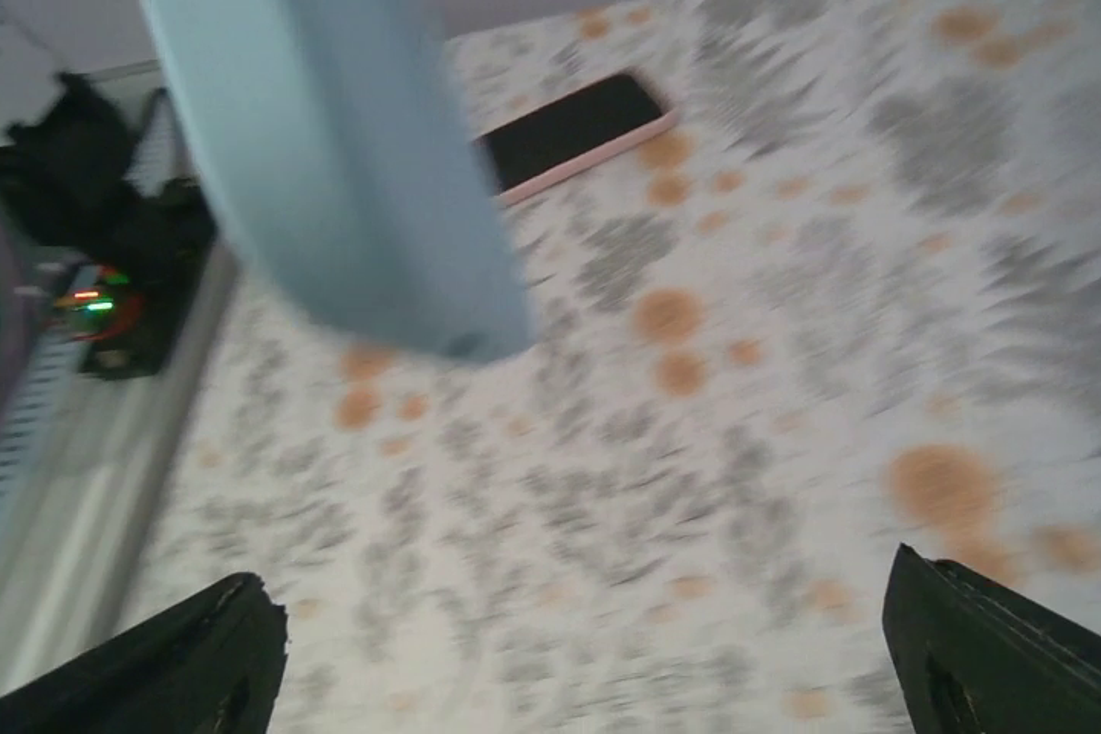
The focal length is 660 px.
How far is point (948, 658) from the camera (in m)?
0.09
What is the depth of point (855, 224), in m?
0.40
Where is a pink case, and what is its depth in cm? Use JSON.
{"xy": [667, 121], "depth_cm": 47.6}
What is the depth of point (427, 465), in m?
0.38
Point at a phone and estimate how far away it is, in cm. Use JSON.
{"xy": [613, 113], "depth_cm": 48.7}
